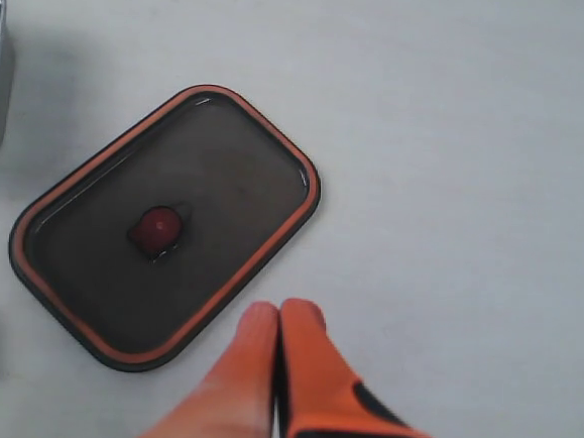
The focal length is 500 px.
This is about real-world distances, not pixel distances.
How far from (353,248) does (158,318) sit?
0.523 feet

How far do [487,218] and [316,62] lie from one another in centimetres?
20.7

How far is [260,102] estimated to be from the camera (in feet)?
1.407

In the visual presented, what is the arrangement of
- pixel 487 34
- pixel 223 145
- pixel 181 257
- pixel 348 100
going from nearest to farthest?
pixel 181 257 < pixel 223 145 < pixel 348 100 < pixel 487 34

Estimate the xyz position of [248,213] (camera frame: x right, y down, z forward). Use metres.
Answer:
(-0.034, -0.004, 0.390)

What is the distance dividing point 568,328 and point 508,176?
0.453 feet

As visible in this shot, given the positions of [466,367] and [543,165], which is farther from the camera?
[543,165]

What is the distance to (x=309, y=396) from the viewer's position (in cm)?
7.8

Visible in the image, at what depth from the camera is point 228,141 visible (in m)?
0.406

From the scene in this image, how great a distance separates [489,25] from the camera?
0.512m

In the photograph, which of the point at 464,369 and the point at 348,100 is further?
the point at 348,100

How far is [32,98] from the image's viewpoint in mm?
388

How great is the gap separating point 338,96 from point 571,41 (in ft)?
0.908

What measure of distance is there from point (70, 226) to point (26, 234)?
28 mm

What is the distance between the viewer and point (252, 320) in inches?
4.10

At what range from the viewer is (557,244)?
0.446m

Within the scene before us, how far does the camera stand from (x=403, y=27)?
0.488 m

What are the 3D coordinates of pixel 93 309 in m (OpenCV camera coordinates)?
(-0.137, 0.062, 0.346)

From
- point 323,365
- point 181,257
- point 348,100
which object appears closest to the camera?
point 323,365

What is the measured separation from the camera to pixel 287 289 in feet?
1.250

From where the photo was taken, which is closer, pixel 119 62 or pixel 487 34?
pixel 119 62

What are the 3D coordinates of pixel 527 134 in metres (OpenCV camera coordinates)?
(0.223, -0.080, 0.478)

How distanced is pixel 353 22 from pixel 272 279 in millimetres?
265
